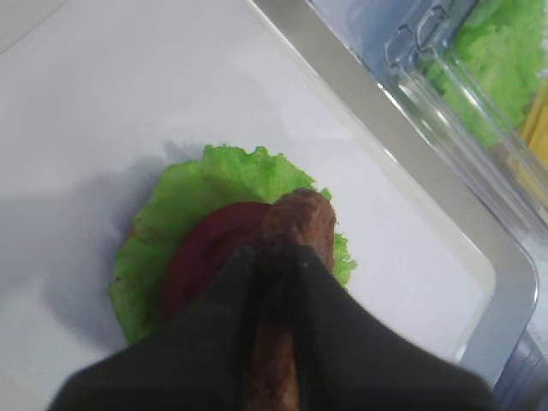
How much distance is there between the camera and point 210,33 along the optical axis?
0.702 feet

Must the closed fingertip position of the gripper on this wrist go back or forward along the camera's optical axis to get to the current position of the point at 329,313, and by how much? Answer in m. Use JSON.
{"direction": "back", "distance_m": 0.042}

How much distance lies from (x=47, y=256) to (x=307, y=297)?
0.136m

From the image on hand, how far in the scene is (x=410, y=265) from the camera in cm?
26.5

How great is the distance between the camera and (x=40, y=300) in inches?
6.89

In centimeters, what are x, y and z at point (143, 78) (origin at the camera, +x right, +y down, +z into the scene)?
(-6.3, -5.4, 19.8)

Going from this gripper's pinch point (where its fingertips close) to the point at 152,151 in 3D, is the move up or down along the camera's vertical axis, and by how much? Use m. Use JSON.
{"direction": "up", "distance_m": 0.044}

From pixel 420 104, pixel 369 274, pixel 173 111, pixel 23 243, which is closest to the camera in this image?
pixel 23 243

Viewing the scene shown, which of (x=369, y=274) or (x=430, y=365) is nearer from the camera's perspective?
(x=430, y=365)

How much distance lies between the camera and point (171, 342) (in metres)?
0.068

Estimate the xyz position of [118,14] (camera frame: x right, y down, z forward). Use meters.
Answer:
(-0.073, -0.082, 0.195)

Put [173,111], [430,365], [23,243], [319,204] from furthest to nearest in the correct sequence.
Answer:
[173,111] → [23,243] → [319,204] → [430,365]

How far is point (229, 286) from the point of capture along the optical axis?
0.093 metres

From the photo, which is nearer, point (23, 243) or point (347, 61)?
point (23, 243)

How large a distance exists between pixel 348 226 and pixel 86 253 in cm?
14.1

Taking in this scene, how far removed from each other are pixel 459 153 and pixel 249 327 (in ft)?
0.620

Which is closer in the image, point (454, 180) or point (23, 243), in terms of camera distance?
point (23, 243)

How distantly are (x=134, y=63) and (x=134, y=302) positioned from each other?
109mm

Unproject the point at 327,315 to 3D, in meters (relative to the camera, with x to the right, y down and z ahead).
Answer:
(0.010, 0.023, 0.080)

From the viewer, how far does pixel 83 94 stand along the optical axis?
186 millimetres

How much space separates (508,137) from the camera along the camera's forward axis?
8.14 inches

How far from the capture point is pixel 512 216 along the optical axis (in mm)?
262

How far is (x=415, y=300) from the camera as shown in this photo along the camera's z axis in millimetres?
265

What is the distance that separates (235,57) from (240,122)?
0.034m

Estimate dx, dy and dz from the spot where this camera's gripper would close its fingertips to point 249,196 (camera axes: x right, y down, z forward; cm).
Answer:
(-1.2, -2.3, 7.4)

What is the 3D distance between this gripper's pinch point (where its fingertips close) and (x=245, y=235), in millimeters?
58

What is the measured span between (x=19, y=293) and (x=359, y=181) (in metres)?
0.180
